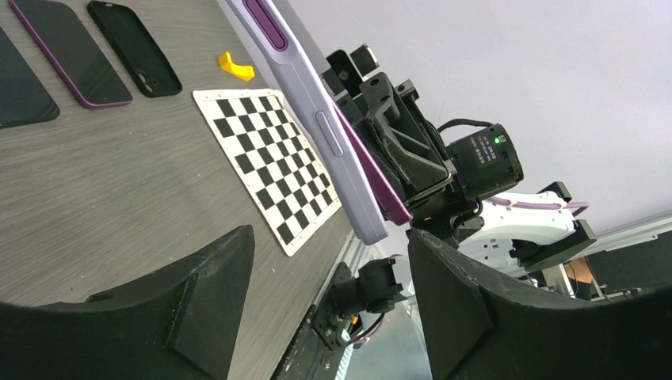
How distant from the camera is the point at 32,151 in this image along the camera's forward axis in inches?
13.51

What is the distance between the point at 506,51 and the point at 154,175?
709mm

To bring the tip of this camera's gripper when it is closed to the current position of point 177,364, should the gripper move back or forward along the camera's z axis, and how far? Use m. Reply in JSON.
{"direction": "back", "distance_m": 0.073}

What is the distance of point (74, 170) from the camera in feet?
1.21

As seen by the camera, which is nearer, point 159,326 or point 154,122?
point 159,326

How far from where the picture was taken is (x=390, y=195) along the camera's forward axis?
0.14 metres

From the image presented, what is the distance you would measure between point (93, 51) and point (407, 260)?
565 mm

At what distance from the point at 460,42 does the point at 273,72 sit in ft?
2.41

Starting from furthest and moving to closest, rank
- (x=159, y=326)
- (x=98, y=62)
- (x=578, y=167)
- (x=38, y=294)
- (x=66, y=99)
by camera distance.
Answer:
1. (x=578, y=167)
2. (x=98, y=62)
3. (x=66, y=99)
4. (x=38, y=294)
5. (x=159, y=326)

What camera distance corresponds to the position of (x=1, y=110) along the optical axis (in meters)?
0.33

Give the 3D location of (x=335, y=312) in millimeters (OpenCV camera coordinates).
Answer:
(-1, 231, 648)

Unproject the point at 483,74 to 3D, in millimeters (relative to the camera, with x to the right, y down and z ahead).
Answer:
(322, -253, 740)

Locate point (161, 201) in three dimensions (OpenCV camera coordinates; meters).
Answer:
(-0.229, 0.014, 0.446)

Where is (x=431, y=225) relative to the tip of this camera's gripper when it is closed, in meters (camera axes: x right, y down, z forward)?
(0.102, 0.017, 0.206)

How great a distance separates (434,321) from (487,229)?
31.8cm

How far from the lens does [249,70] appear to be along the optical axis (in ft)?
2.44

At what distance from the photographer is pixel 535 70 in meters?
0.71

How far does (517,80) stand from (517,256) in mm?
414

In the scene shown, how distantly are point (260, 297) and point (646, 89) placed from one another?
83.0 centimetres

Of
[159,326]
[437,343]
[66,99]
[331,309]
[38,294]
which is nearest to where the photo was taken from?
[159,326]

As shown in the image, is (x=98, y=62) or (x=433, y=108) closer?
(x=98, y=62)

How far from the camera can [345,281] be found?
67.0 centimetres

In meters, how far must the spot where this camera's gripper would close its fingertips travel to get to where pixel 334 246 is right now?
0.63

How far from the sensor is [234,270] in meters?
0.12

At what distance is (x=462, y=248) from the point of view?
0.55 meters

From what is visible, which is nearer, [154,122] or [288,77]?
[288,77]

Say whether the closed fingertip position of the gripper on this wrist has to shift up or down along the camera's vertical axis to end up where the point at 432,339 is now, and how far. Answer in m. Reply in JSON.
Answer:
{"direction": "down", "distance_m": 0.030}
